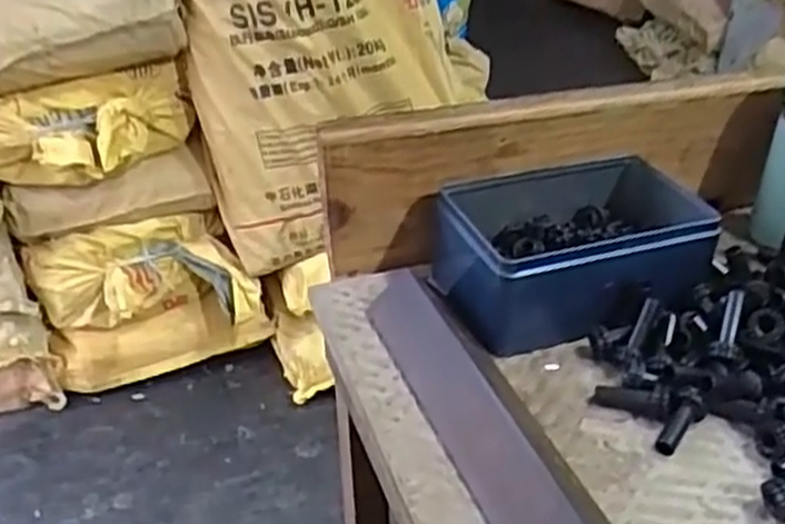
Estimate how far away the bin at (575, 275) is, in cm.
50.3
